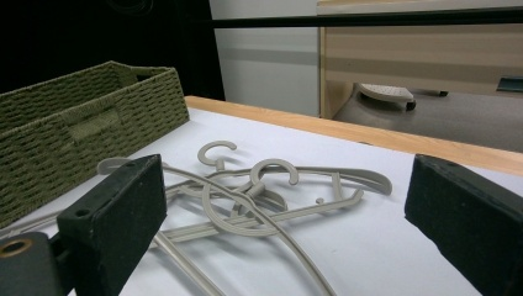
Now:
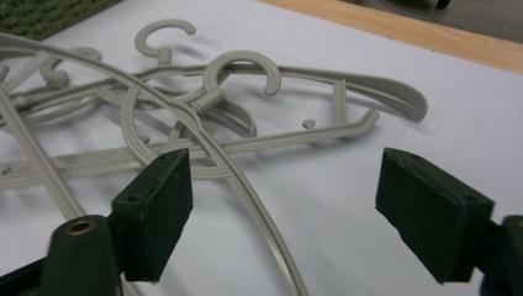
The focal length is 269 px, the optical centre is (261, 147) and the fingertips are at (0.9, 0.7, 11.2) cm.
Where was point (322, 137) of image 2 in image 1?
[329, 208]
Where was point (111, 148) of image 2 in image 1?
[190, 225]
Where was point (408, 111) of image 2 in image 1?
[382, 189]
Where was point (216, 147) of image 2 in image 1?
[266, 217]
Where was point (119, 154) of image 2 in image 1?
[197, 227]
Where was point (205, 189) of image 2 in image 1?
[257, 246]
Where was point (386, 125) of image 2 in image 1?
[369, 198]
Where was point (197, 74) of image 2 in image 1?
[244, 174]
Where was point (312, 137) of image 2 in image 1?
[323, 208]
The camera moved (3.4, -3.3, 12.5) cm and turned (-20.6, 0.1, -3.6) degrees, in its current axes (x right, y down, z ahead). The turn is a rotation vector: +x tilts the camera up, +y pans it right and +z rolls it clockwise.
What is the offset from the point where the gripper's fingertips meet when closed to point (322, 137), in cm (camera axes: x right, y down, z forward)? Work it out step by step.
In image 1: (329, 208)
Lens distortion: small
Corrected for the turn = (329, 208) rotated by (20.6, -0.1, 3.6) degrees = (326, 114)
Parallax in y = 114 - 137 = -23 px
Pixels from centre = 114 - 147 = -33 px
Depth = (focal length * move down - pixels from centre * move ahead) / parallax = (269 * (-3.3) - (-33) * 12.5) / (-23) = (-887.7 - (-412.5)) / (-23) = -475.2 / (-23) = 20.7 cm
Right of the camera = (x - centre x) * depth / focal length = (322 - 261) * 20.7 / 269 = 4.7 cm
Down from the camera = (y - centre y) * depth / focal length = (137 - 147) * 20.7 / 269 = -0.8 cm
From the fingertips = (right, down, depth) - fingertips = (4.7, -0.8, 20.7) - (0.9, 0.7, 11.2) = (3.8, -1.5, 9.5) cm
Between the fingers? no
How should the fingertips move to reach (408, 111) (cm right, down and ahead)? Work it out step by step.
In image 1: (382, 189)
Lens distortion: small
Corrected for the turn = (382, 189) rotated by (20.6, -0.1, 3.6) degrees = (382, 99)
Parallax in x = 382 - 408 = -26 px
Pixels from centre = 382 - 261 = 121 px
Depth = (focal length * move right - pixels from centre * move ahead) / parallax = (269 * 3.4 - 121 * 12.5) / (-26) = (914.6 - 1512.5) / (-26) = -597.9 / (-26) = 23.0 cm
Right of the camera: about 12.8 cm
Down from the camera: about -3.1 cm
From the fingertips = (right, down, depth) - fingertips = (12.8, -3.1, 23.0) - (0.9, 0.7, 11.2) = (11.9, -3.8, 11.8) cm
Between the fingers? no
